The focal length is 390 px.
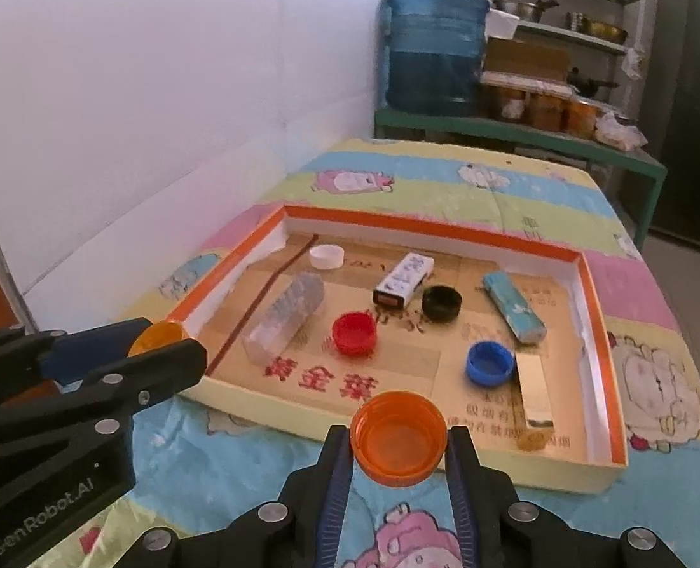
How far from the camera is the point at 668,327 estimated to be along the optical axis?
277 mm

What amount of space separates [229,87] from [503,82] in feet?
2.63

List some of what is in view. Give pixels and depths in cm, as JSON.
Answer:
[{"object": "darker orange bottle cap", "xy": [400, 438], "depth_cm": 11.6}]

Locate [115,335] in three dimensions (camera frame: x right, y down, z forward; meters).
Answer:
(-0.102, 0.019, 0.147)

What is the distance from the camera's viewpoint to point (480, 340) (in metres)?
0.27

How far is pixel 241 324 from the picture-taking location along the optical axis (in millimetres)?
292

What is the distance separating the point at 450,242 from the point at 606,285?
16.5 cm

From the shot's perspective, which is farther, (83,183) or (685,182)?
(685,182)

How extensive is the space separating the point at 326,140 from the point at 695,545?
0.78 m

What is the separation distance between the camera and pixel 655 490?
0.511ft

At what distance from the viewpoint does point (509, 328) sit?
0.901 feet

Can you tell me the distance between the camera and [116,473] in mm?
78

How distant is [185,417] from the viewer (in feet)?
0.73

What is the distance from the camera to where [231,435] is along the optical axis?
0.21 metres

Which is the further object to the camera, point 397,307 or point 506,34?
point 506,34

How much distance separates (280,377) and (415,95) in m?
0.95

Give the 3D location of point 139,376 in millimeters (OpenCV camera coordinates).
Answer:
(-72, 28, 116)

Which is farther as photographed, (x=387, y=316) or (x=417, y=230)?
(x=417, y=230)
